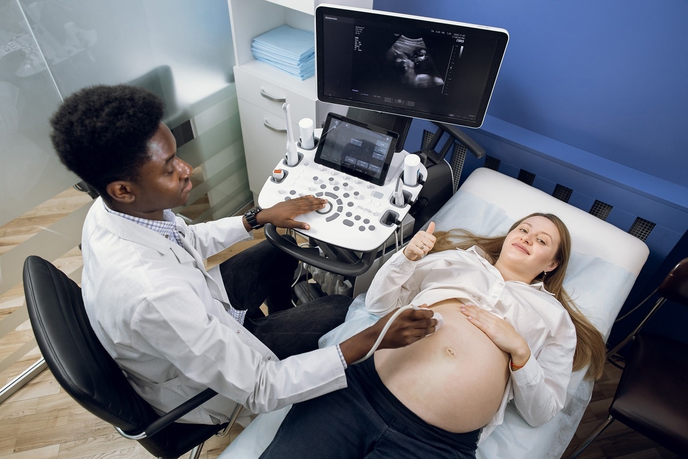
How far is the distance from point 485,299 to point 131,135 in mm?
1049

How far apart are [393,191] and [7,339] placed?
173cm

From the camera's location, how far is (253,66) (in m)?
2.00

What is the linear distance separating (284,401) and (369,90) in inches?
40.0

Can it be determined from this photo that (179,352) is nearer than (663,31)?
Yes

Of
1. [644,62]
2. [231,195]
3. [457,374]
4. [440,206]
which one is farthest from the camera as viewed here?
[231,195]

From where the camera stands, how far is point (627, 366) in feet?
4.50

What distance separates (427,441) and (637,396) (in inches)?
26.9

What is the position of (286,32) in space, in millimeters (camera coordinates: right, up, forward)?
(-275, 940, 2070)

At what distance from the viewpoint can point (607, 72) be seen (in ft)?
4.78

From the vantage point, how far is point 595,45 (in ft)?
4.72

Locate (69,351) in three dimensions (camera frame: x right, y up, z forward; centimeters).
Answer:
(-54, -24, 86)

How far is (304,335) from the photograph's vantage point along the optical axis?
52.2 inches

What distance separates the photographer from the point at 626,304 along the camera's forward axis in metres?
1.81

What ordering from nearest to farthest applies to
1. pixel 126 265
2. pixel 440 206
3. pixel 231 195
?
pixel 126 265, pixel 440 206, pixel 231 195

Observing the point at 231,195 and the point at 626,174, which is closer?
the point at 626,174

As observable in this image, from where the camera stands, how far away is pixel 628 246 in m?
1.49

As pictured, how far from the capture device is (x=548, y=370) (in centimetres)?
123

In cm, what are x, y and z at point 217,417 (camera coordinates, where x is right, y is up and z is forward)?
(-34, -51, 117)

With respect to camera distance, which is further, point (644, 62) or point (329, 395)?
point (644, 62)

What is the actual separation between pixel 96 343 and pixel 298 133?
4.21ft

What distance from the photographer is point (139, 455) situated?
1566 millimetres

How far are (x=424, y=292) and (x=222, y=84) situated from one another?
4.75 feet
